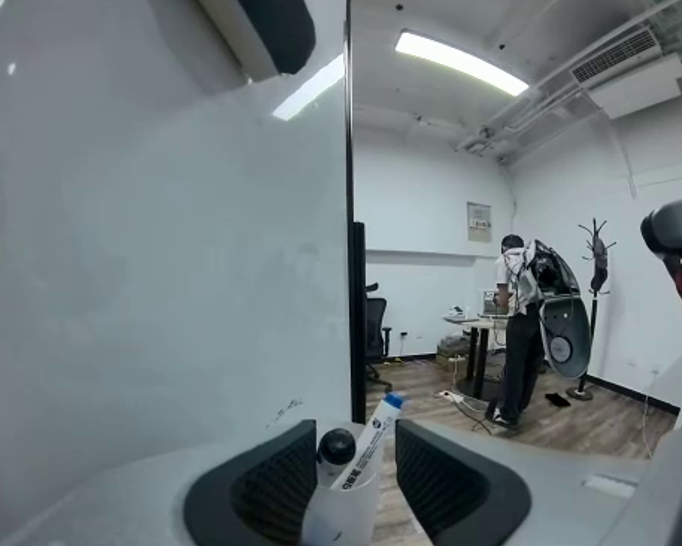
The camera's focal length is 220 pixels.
(1) Range to the point at (239, 227)?
A. 1 cm
B. 13 cm
C. 6 cm
D. 3 cm
Solution: B
(2) Say whether the point at (484, 324) sits closer to the lens than the point at (511, 129) does.
A. No
B. Yes
Solution: B
(3) What's the distance from my viewpoint to the point at (408, 145)?
A. 280 cm
B. 156 cm
C. 87 cm
D. 48 cm
Solution: A
(4) Which is nearer to the camera, would you say: the point at (552, 430) or the point at (197, 246)?
A. the point at (552, 430)
B. the point at (197, 246)
Solution: B
(5) Tell me the distance from the camera to the point at (197, 382).
A. 9 cm
B. 18 cm
Solution: A
(6) What is the true 3D distance from the point at (484, 324) to the point at (239, 227)?
A. 197 cm
B. 424 cm
Solution: A
(7) How distant is the point at (552, 430) from the point at (197, 246)?
A. 903 cm
B. 452 cm
C. 226 cm
Solution: C
